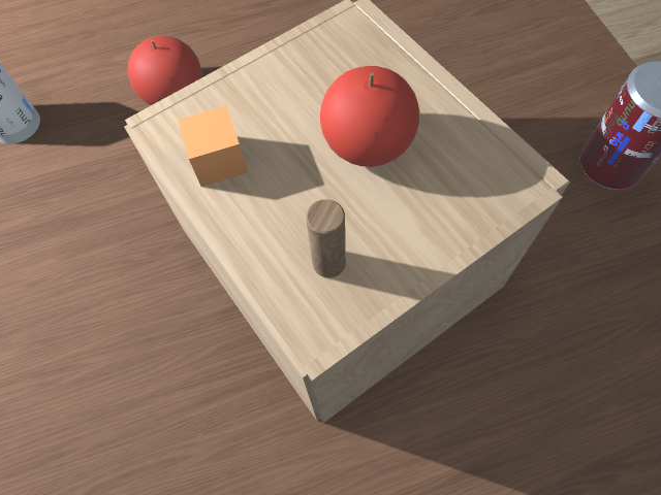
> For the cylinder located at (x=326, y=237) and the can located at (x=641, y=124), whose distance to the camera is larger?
can
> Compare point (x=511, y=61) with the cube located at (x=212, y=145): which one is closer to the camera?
cube located at (x=212, y=145)
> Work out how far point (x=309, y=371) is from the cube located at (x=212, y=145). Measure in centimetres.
16.3
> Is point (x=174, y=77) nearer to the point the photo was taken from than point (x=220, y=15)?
yes
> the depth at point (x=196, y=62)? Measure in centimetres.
61.8
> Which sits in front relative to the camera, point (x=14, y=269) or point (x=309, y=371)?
point (x=309, y=371)
